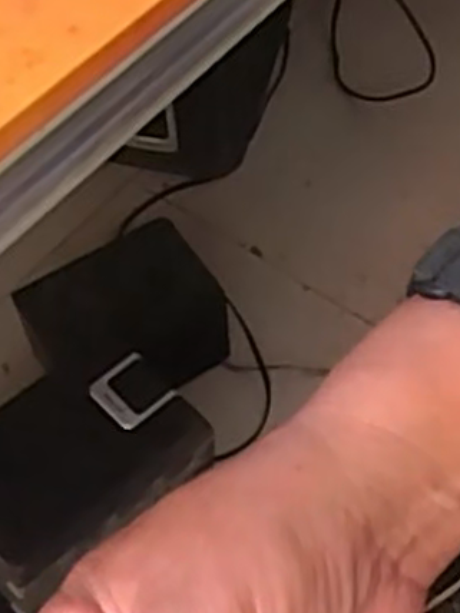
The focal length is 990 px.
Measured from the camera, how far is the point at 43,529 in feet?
1.802

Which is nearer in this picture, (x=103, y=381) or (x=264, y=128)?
(x=103, y=381)

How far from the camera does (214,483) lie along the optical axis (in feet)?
0.828

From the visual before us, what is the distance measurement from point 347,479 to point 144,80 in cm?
14.6

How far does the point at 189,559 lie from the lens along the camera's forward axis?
0.775 ft

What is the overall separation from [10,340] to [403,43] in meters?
0.496

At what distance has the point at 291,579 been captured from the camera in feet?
0.763

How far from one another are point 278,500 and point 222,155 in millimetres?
742

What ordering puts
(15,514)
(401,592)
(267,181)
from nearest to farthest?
(401,592)
(15,514)
(267,181)

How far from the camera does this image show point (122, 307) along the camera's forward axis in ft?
2.532

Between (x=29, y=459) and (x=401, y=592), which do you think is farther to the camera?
(x=29, y=459)

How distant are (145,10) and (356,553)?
169 millimetres

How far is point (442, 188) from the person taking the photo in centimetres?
101.5

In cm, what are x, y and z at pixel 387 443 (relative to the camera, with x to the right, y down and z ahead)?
(4.1, 3.5, 25.5)

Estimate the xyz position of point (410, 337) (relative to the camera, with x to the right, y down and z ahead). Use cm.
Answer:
(4.8, 0.8, 26.3)

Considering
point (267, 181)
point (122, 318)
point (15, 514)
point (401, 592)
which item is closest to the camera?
point (401, 592)

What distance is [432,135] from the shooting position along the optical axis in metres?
1.019

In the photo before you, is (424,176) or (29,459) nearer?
(29,459)

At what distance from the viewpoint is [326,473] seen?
0.819 ft

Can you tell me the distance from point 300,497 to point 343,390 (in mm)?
34

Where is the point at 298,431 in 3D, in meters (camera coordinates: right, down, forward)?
(0.018, 0.033, 0.259)

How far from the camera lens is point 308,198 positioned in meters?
0.982

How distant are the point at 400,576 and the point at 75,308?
0.526 meters
